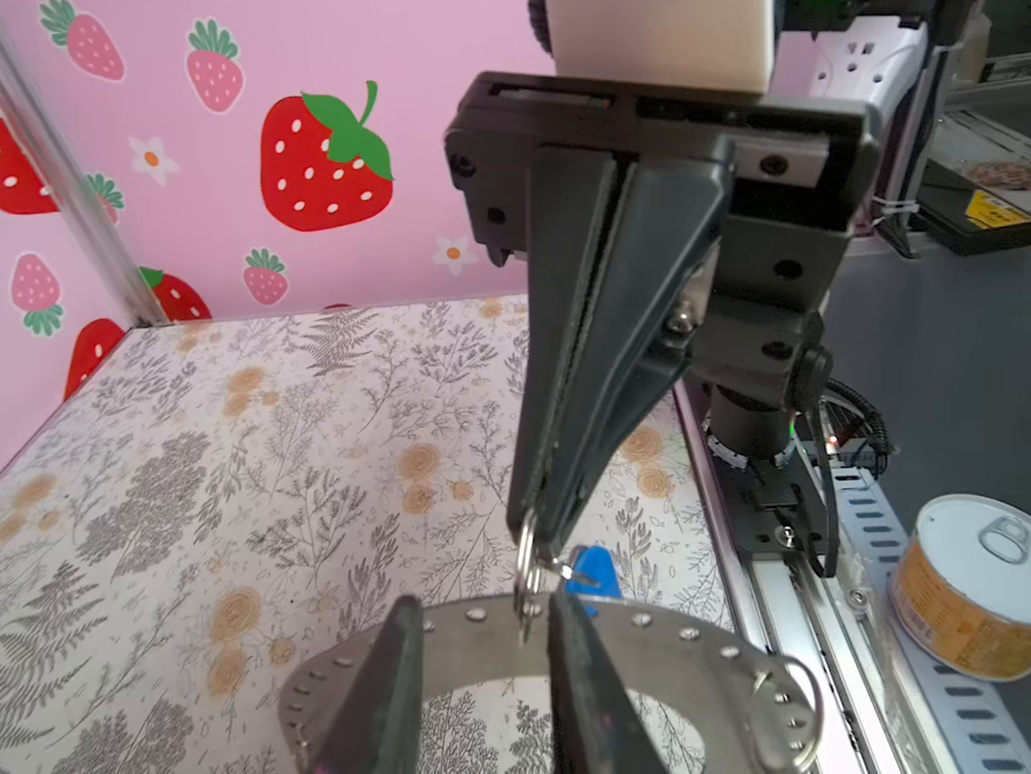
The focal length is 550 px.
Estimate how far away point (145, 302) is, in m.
0.811
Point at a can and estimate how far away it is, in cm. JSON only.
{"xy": [989, 587], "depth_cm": 30.1}
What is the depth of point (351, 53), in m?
0.610
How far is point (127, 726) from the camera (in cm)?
37.6
